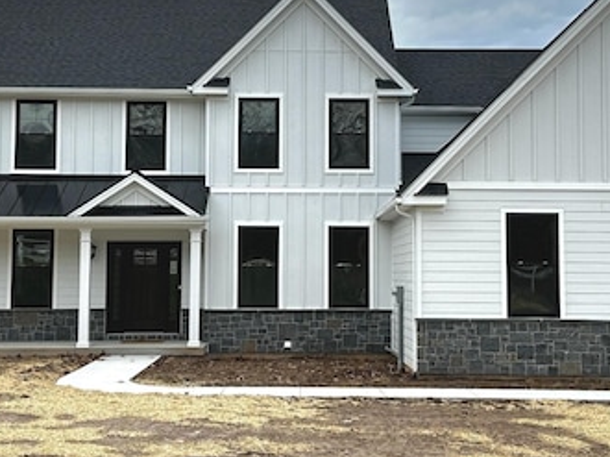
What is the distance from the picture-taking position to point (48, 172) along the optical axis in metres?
21.0

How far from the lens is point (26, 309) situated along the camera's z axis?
20552mm

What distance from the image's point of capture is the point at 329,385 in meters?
15.4

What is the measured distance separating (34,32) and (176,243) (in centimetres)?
603

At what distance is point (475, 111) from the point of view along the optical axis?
74.2ft

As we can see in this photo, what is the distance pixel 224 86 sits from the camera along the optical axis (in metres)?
20.2

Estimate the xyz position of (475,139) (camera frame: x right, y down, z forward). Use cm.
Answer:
(278, -144, 1577)

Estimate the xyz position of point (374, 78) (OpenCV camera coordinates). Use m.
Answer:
(1.45, -3.14, 20.35)

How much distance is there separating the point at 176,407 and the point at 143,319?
8794mm

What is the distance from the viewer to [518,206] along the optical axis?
52.0 ft

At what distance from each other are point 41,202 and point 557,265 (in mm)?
10414

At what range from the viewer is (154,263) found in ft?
70.2

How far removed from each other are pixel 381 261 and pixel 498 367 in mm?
4883

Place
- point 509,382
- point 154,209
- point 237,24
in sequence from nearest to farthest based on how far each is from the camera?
point 509,382 → point 154,209 → point 237,24

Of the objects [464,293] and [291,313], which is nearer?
[464,293]

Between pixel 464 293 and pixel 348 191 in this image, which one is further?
pixel 348 191

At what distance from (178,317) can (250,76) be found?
5.43 metres

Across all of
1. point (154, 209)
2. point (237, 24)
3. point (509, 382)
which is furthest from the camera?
point (237, 24)

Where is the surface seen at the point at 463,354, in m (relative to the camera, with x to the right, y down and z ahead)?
(2.55, 2.03, 15.85)

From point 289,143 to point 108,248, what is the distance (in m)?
4.51

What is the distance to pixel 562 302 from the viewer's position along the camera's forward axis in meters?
15.9

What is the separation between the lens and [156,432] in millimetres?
11097

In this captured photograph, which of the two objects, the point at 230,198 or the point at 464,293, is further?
the point at 230,198
